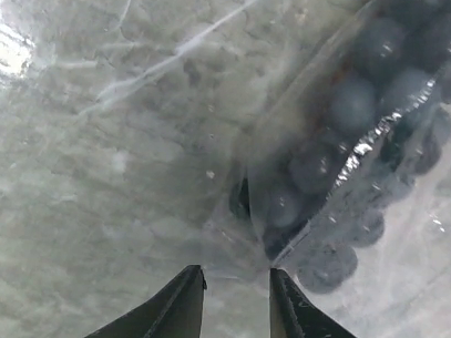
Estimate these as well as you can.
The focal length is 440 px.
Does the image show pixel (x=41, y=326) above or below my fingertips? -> below
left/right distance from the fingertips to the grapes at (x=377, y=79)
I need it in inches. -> right 2
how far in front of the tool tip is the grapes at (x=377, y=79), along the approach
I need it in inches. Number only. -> 2
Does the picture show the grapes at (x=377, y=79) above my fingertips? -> yes
